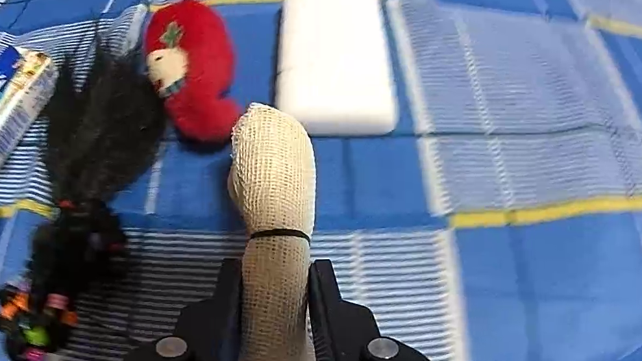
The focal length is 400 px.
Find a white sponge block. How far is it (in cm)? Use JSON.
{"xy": [335, 63], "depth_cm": 19.9}
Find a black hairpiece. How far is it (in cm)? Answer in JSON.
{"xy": [95, 141], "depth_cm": 17.4}
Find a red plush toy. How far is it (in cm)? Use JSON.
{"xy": [189, 69], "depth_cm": 18.6}
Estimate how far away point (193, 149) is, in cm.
20.1
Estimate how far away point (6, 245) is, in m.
0.165
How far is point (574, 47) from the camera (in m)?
0.220
